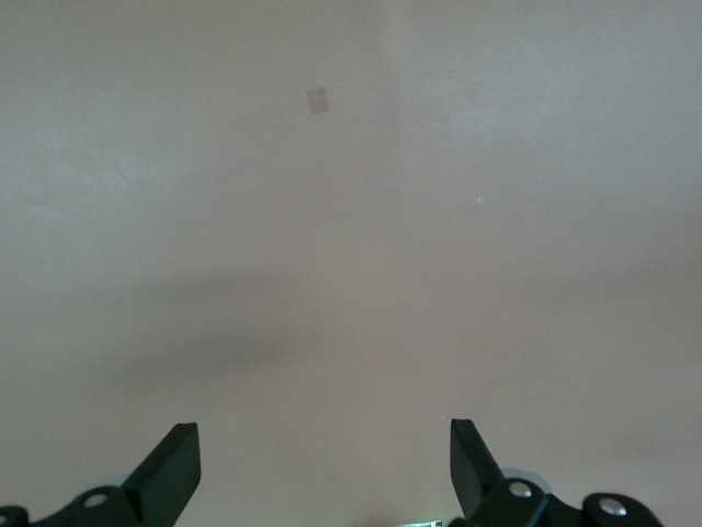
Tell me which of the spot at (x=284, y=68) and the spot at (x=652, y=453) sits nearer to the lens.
spot at (x=284, y=68)
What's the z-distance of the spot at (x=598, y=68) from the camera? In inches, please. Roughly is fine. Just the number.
21
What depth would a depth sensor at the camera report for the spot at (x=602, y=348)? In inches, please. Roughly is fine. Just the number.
24
